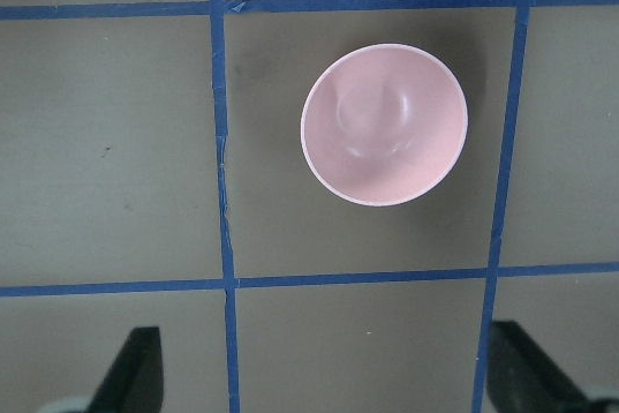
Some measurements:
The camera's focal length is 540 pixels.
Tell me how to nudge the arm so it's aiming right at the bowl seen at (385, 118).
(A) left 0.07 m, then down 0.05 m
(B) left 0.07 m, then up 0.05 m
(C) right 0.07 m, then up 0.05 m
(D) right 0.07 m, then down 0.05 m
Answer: C
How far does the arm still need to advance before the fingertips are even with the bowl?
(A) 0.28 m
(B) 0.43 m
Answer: A
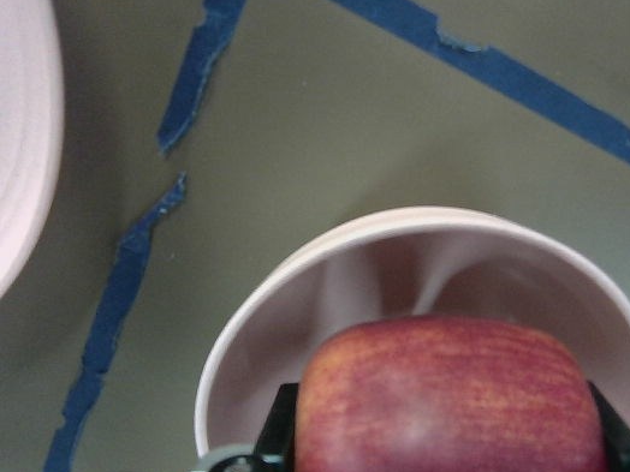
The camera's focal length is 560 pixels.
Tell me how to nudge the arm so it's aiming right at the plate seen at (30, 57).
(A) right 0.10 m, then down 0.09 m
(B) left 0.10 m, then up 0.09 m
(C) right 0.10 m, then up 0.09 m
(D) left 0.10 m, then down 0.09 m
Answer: B
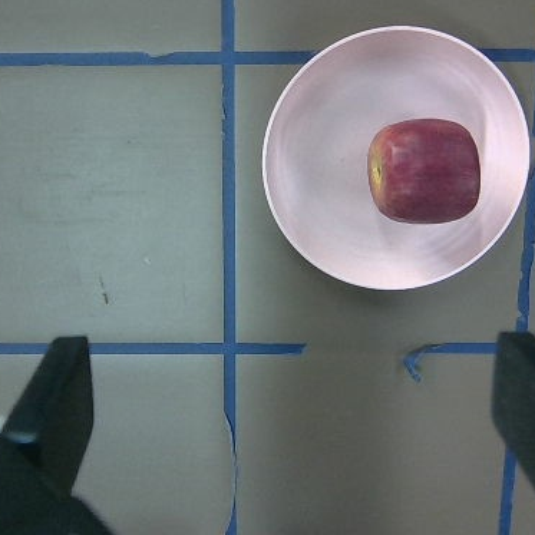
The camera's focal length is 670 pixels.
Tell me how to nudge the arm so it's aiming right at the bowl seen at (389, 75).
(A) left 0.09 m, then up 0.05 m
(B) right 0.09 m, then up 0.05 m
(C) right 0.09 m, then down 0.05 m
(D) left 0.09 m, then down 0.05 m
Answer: B
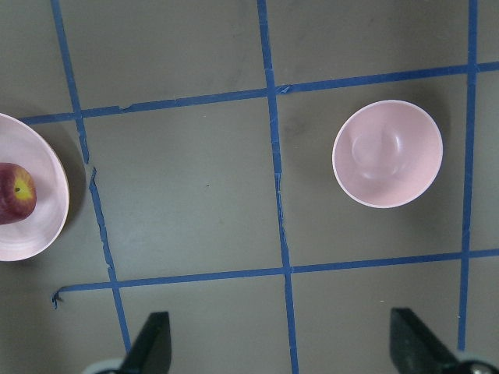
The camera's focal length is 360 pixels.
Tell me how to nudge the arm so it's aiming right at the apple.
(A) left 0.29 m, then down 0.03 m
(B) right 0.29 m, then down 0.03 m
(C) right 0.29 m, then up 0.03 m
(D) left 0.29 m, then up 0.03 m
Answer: D
